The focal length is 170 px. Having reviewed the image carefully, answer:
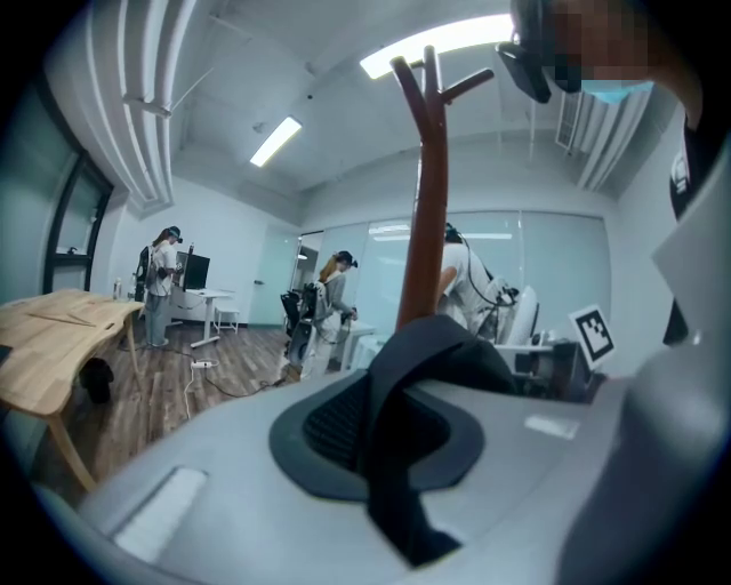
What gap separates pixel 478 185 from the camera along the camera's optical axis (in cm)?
191.0

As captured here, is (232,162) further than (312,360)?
Yes

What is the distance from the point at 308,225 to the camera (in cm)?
386.7

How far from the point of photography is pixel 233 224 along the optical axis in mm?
2791

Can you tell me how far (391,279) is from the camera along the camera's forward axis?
2469 mm

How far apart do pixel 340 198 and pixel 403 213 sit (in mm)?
1566

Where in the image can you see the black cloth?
(427,346)

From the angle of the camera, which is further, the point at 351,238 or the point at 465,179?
the point at 351,238

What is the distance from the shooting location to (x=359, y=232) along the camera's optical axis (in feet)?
9.760

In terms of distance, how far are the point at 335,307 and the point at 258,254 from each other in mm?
2646

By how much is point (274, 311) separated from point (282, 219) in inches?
83.97

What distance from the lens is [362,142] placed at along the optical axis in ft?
7.381

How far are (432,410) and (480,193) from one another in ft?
8.873

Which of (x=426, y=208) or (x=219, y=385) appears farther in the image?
(x=219, y=385)

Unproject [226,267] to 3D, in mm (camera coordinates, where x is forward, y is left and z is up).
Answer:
(2804, 2721, 416)

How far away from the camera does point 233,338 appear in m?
2.563

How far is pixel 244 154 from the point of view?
7.671 ft

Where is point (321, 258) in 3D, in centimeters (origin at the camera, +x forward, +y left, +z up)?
(345.3, 93.2, 62.9)
